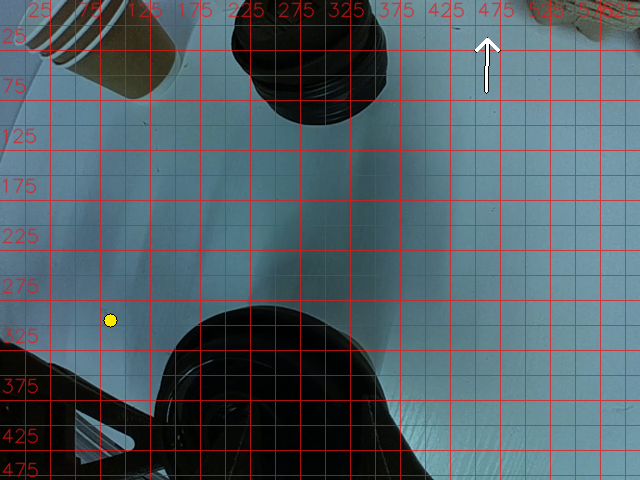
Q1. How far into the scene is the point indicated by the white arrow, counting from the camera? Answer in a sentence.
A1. The camera is separated from the point indicated by the white arrow by 19.6 centimeters.

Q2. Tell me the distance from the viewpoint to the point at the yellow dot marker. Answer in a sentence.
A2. Looking through the camera, the point at the yellow dot marker is about 24.1 centimeters away.

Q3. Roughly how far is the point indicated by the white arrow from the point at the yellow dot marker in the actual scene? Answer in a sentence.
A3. The distance of the point indicated by the white arrow from the point at the yellow dot marker is about 35.9 centimeters.

